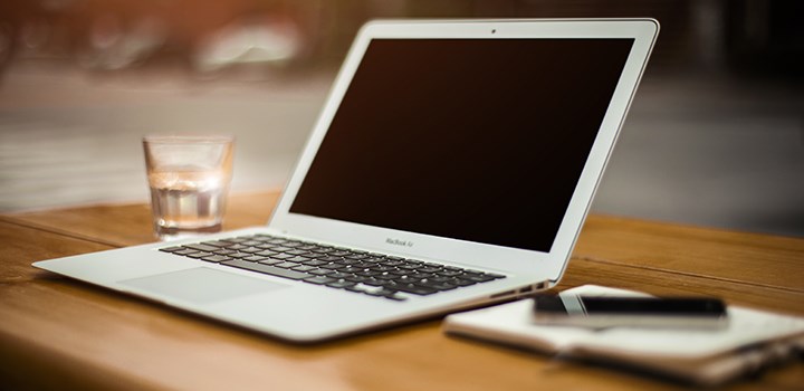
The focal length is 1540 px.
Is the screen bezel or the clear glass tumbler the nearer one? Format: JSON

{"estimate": "screen bezel"}

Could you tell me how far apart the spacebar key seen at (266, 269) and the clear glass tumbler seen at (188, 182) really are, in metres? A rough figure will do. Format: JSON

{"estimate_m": 0.3}

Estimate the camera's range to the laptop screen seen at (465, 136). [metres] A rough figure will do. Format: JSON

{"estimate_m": 1.3}

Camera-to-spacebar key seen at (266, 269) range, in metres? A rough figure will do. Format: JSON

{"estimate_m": 1.2}

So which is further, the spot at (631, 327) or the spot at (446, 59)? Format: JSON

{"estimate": "spot at (446, 59)"}

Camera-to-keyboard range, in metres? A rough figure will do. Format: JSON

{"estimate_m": 1.2}

